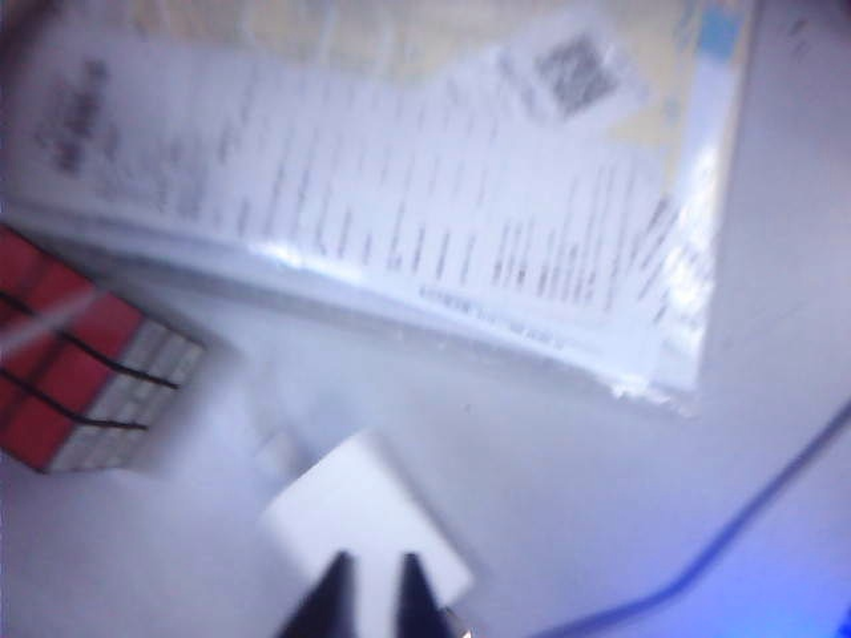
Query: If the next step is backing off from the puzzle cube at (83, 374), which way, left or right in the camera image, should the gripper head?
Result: right
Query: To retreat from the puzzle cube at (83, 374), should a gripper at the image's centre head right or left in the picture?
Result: right
